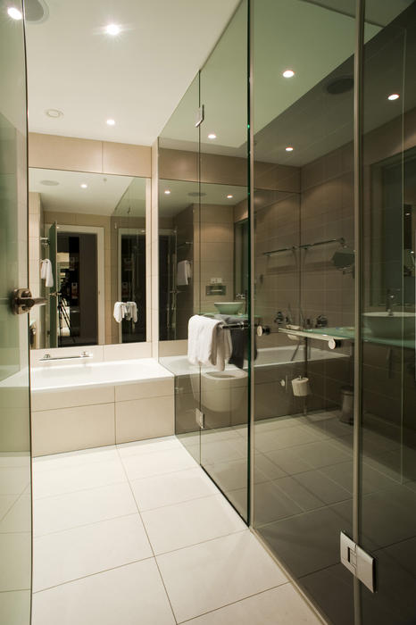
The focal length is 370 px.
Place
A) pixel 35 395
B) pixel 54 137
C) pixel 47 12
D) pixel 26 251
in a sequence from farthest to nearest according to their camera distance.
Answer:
pixel 54 137, pixel 35 395, pixel 47 12, pixel 26 251

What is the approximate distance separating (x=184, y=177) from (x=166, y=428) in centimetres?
207

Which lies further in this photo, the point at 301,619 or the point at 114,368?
the point at 114,368

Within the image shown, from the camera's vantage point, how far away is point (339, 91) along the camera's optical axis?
1229 mm

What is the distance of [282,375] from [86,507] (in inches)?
55.8

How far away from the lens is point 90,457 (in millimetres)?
2793

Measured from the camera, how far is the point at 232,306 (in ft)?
6.94

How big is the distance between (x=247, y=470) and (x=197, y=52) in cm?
250

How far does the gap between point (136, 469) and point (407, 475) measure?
202cm

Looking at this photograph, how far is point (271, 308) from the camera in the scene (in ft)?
5.75

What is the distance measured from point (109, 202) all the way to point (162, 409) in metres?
2.10

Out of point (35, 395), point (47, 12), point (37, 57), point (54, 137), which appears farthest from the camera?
point (54, 137)

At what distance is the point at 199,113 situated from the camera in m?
2.46

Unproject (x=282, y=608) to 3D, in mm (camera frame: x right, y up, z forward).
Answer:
(289, -1149, 1434)

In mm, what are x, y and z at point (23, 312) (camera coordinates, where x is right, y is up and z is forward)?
(-539, 1, 1080)

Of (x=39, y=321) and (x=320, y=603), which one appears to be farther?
(x=39, y=321)

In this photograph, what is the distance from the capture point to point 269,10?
167 centimetres

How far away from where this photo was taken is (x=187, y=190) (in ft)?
9.00

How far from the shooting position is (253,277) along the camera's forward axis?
188 cm

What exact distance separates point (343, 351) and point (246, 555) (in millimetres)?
1144

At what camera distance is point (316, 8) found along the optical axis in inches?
53.3

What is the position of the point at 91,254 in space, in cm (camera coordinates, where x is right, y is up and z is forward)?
(-115, 58, 365)

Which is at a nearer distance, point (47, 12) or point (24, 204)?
point (24, 204)
